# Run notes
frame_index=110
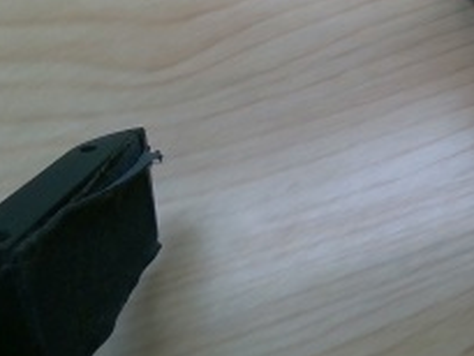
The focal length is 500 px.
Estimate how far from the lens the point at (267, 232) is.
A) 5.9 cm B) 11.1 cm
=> B
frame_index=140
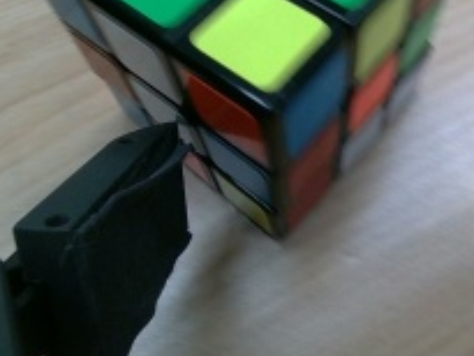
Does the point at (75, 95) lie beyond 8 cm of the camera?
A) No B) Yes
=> B
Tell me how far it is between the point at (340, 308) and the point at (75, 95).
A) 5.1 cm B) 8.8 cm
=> B
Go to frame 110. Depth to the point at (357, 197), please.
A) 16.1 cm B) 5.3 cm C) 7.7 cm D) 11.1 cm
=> D
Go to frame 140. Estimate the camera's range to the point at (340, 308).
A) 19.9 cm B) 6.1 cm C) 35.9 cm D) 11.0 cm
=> D
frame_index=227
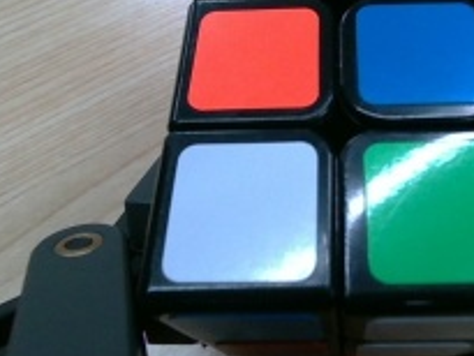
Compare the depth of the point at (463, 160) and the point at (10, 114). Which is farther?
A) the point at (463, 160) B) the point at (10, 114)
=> B
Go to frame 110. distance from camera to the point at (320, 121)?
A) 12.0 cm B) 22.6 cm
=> A
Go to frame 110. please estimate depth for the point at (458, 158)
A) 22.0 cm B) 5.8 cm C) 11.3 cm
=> C
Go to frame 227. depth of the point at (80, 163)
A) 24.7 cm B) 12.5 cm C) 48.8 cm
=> B
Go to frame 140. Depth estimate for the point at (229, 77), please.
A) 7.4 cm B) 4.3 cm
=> A
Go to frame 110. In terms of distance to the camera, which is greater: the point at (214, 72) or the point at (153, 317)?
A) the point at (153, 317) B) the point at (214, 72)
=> B
